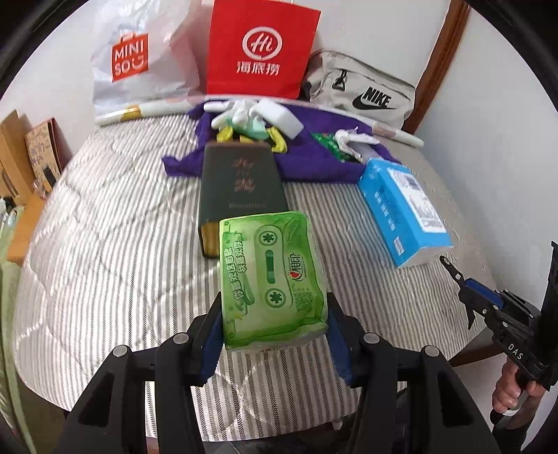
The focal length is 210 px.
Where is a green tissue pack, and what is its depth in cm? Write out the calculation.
Pixel: (274, 301)
Edges: (220, 285), (323, 276)
Apparent size = sqrt((323 - 220)**2 + (285 - 276)**2) = 103 px
Real size ~ 5.3 cm
Depth = focal length * real size / apparent size = 210 * 5.3 / 103 = 10.8 cm
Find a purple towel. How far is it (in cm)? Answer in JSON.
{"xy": [307, 161], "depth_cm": 27.3}
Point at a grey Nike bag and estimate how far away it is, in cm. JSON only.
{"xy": [340, 81], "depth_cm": 40.3}
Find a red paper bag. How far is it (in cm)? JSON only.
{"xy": [256, 68], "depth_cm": 36.3}
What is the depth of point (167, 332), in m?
0.17
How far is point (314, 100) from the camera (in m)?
0.47
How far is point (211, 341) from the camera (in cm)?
7.9
